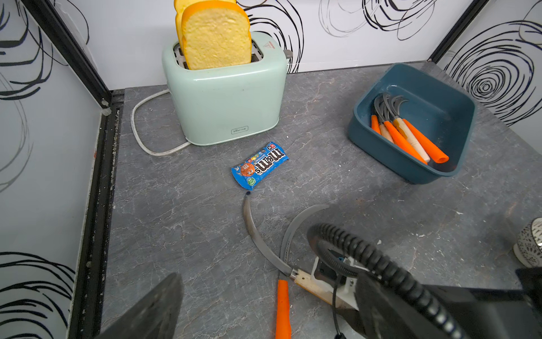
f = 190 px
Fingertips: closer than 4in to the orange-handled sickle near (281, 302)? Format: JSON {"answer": false}
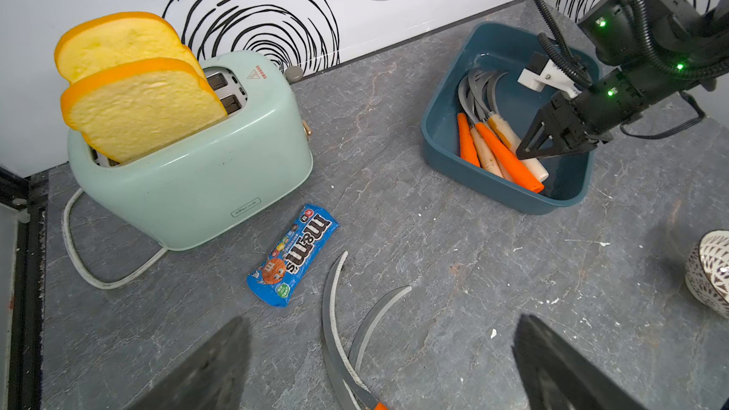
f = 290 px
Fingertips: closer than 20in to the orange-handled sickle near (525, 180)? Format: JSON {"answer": true}
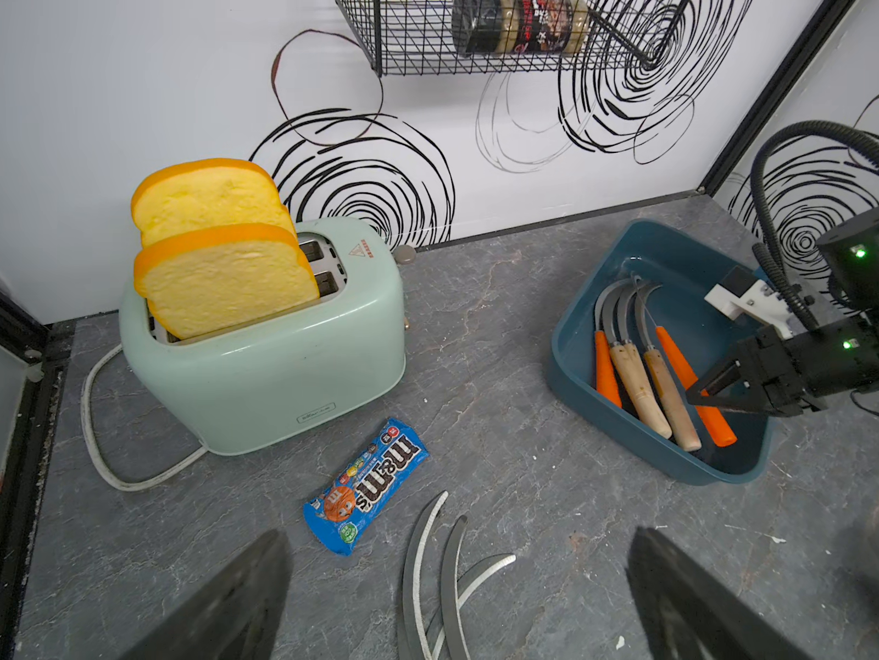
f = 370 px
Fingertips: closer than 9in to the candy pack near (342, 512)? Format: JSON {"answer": false}
